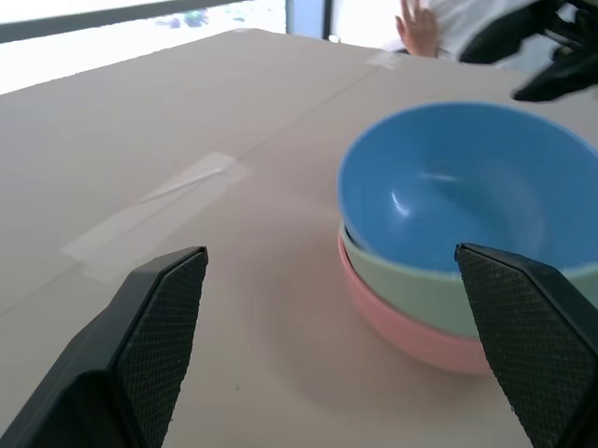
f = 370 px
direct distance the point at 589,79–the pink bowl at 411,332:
0.22 m.
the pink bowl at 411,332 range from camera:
0.19 m.
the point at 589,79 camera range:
0.25 m.
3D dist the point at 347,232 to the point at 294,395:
0.10 m.
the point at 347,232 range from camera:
0.21 m.
